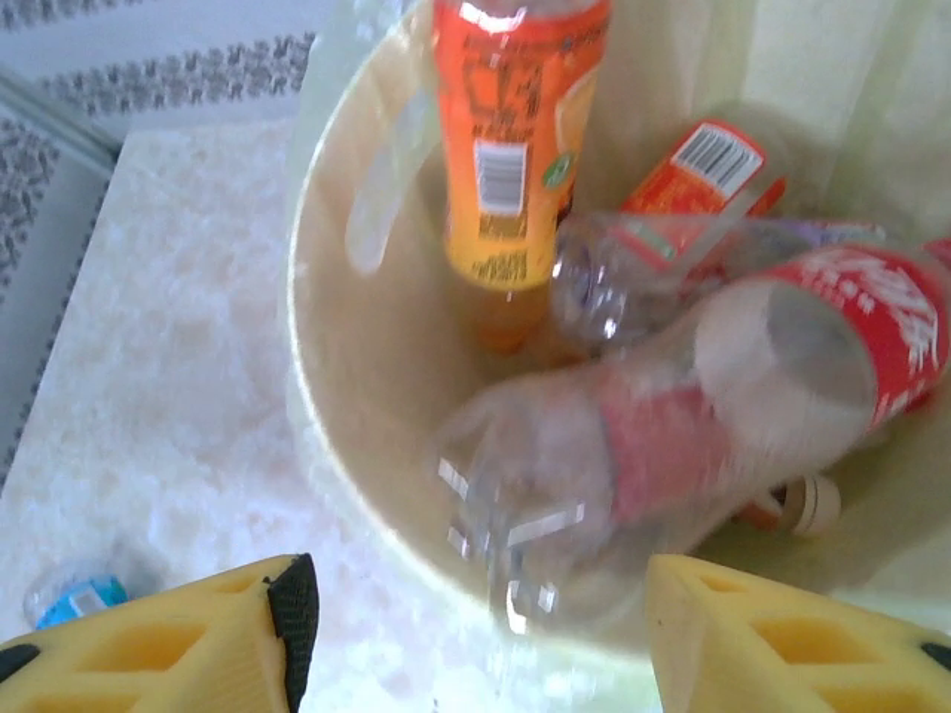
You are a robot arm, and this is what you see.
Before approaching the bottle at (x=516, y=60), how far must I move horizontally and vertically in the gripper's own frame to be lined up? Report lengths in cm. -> Right 1.3 cm, then up 7.9 cm.
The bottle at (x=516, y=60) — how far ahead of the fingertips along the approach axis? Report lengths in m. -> 0.141 m.
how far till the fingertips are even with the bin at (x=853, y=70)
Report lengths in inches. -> 8.0 in.
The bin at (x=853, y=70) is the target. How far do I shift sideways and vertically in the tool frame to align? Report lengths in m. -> Right 0.160 m, then up 0.077 m.
